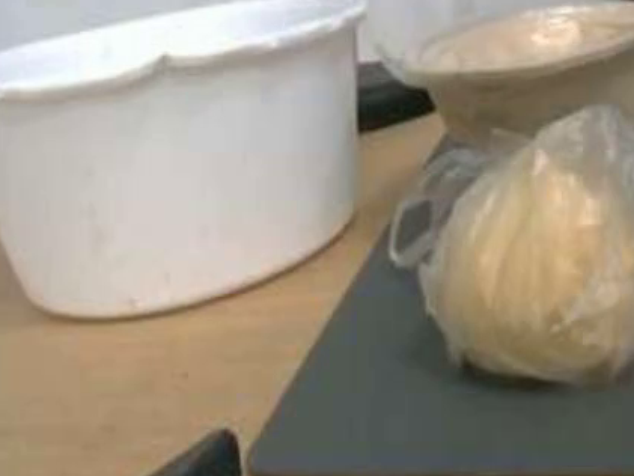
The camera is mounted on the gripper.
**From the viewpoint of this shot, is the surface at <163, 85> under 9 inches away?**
No

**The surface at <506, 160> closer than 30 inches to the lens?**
Yes

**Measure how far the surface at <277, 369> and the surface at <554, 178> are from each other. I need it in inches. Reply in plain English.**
The distance is about 5.2 inches.

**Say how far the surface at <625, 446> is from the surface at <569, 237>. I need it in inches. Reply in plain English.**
~2.2 inches

